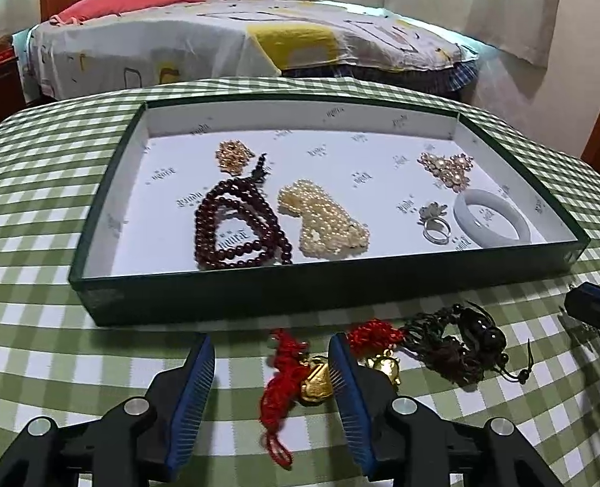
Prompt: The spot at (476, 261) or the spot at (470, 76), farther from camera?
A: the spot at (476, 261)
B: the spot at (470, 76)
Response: B

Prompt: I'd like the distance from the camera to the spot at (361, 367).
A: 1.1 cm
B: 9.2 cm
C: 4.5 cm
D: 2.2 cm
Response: B

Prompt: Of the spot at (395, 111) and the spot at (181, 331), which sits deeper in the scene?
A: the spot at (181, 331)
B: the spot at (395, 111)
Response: B

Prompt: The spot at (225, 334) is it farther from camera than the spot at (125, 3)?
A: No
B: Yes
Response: A

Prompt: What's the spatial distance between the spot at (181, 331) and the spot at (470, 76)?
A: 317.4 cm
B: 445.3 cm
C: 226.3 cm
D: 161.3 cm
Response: D

